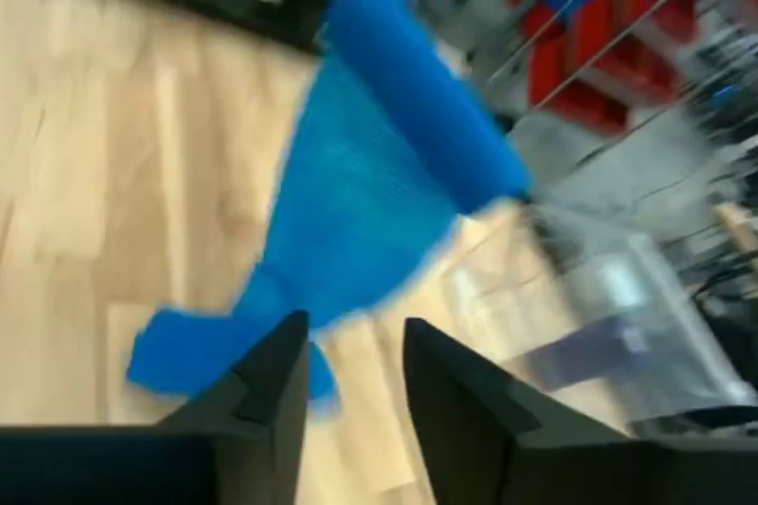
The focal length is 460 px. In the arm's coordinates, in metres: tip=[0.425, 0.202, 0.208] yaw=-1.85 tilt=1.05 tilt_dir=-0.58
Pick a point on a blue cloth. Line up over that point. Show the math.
Blue cloth: at (403, 160)
Where the gripper would land: (167, 475)
Offset right in the picture ≈ 0.011 m
Offset up in the picture ≈ 0.053 m
Picture right, in the arm's axes = (cos(yaw), sin(yaw)) = (cos(-1.85), sin(-1.85)) = (-0.276, -0.961)
Picture up, in the arm's axes = (-sin(yaw), cos(yaw)) = (0.961, -0.276)
Move = offset right × picture right + offset up × picture up = 0.011 × (-0.276, -0.961) + 0.053 × (0.961, -0.276) = (0.048, -0.025) m
New position = tip + move = (0.425, 0.202) + (0.048, -0.025) = (0.473, 0.177) m
Distance to move = √(0.048² + (-0.025)²) = 0.054 m
Lined up to begin with (within 0.02 m)? 0.054 ≥ 0.02, so no
